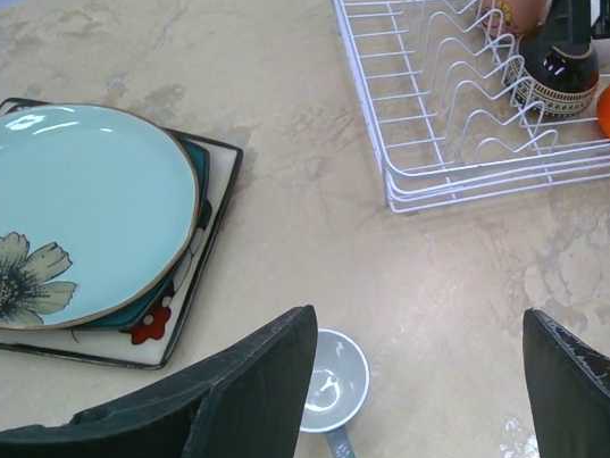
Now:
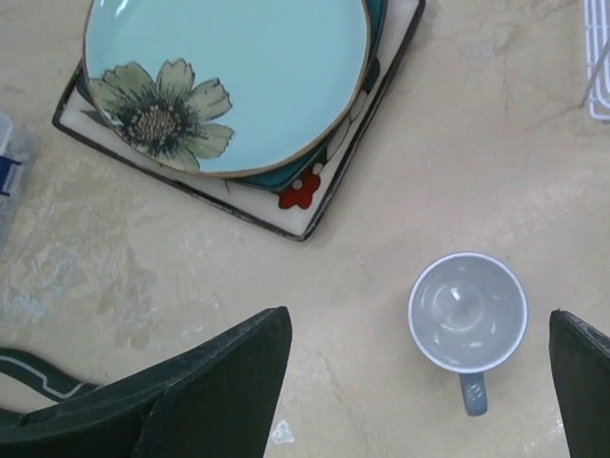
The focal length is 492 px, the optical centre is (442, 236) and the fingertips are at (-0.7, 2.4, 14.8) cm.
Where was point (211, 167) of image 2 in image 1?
[55, 320]
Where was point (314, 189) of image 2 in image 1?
[165, 320]
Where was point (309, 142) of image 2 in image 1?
[153, 278]
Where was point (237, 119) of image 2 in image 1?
[79, 273]
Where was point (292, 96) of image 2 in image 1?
[132, 243]
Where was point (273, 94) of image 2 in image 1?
[112, 246]
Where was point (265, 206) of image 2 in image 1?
[117, 346]
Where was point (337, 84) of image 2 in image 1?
[173, 227]
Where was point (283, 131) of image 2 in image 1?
[125, 273]
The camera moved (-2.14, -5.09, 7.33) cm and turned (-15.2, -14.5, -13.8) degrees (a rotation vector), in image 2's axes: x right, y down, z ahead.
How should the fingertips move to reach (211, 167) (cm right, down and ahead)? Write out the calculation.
Same point in image 1: (55, 320)
Lens distortion: small
Corrected for the turn = (55, 320) rotated by (15.2, 14.5, 13.8) degrees = (230, 118)
Parallax in y = 118 - 167 = -49 px
Pixels from centre = 118 - 236 = -118 px
Depth = (focal length * move down - pixels from centre * move ahead) / parallax = (492 * (-5.09) - (-118) * 7.33) / (-49) = (-2504.28 - (-864.94)) / (-49) = -1639.34 / (-49) = 33.5 cm
Right of the camera = (x - centre x) * depth / focal length = (211 - 442) * 33.5 / 492 = -15.7 cm
Down from the camera = (y - centre y) * depth / focal length = (167 - 236) * 33.5 / 492 = -4.7 cm
Offset = (right, down, depth) - fingertips = (-15.7, -4.7, 33.5) - (-0.7, 2.4, 14.8) = (-15.0, -7.1, 18.7) cm
If I closed now, would that point be between the fingertips? no
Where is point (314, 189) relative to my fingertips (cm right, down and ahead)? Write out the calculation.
Same point in image 1: (165, 320)
Lens distortion: small
Corrected for the turn = (165, 320) rotated by (15.2, 14.5, 13.8) degrees = (314, 139)
Parallax in y = 139 - 189 = -50 px
Pixels from centre = 139 - 236 = -97 px
Depth = (focal length * move down - pixels from centre * move ahead) / parallax = (492 * (-5.09) - (-97) * 7.33) / (-50) = (-2504.28 - (-711.01)) / (-50) = -1793.27 / (-50) = 35.9 cm
Right of the camera = (x - centre x) * depth / focal length = (314 - 442) * 35.9 / 492 = -9.3 cm
Down from the camera = (y - centre y) * depth / focal length = (189 - 236) * 35.9 / 492 = -3.4 cm
Offset = (right, down, depth) - fingertips = (-9.3, -3.4, 35.9) - (-0.7, 2.4, 14.8) = (-8.6, -5.8, 21.1) cm
If I closed now, would that point be between the fingertips? no
